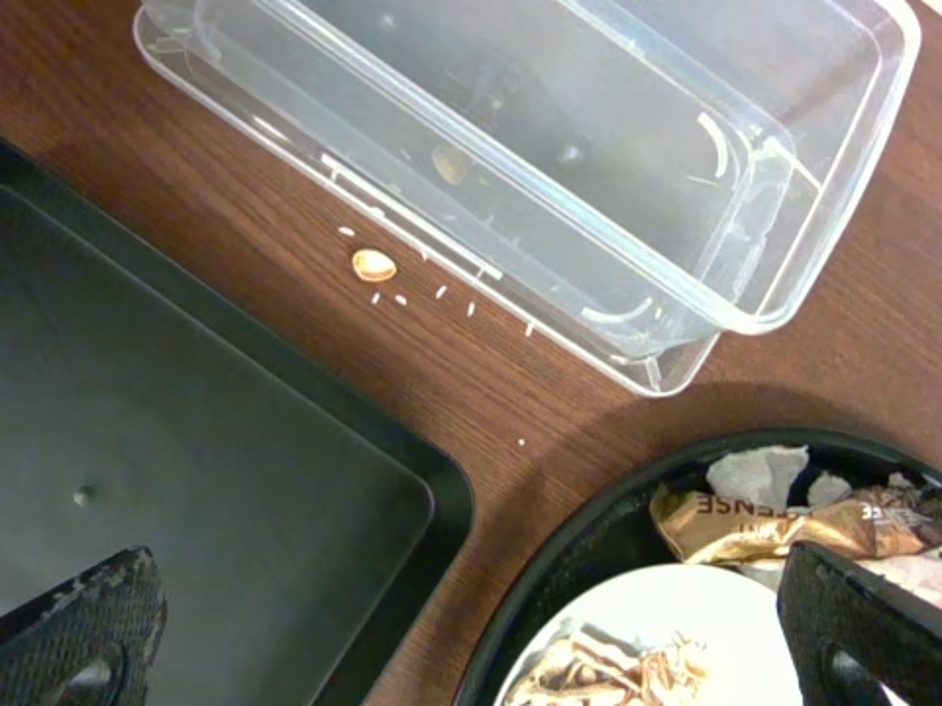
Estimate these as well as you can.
1. Give the end-effector-frame move to the plate at pixel (668, 601), all three parts. Roughly is fine.
9 cm to the right, then 15 cm down, then 14 cm forward.
2. What depth would a depth sensor at the camera report for the shallow black tray at pixel (607, 542)? Roughly is fine.
30 cm.
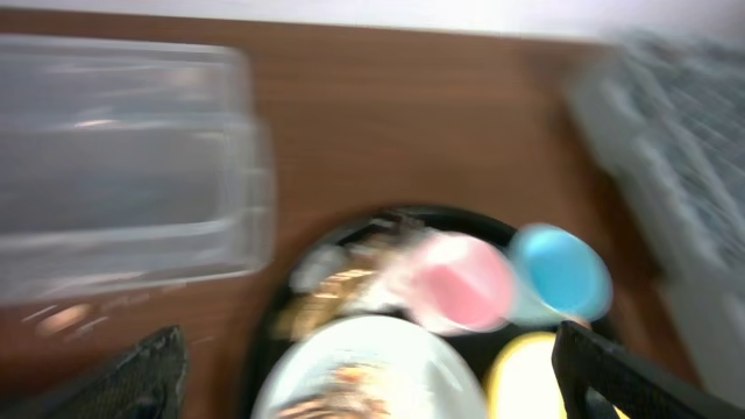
3. Give the end-effector-frame move to the shallow black tray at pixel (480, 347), all three parts. Roughly is fine.
10 cm to the right, then 20 cm down, then 19 cm forward.
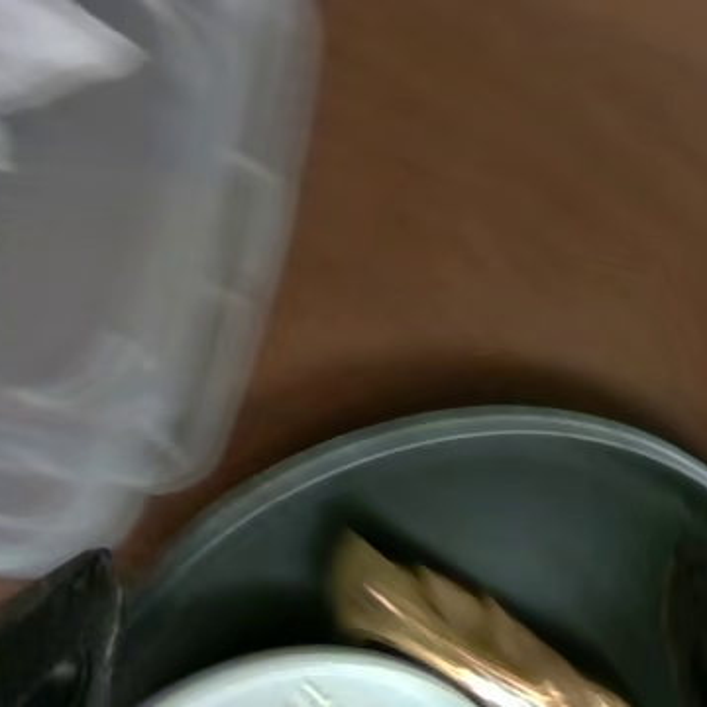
4. Give the end-effector-frame move to the gold wrapper, all three parts. Roughly is fine.
0 cm to the right, then 11 cm down, then 10 cm forward.
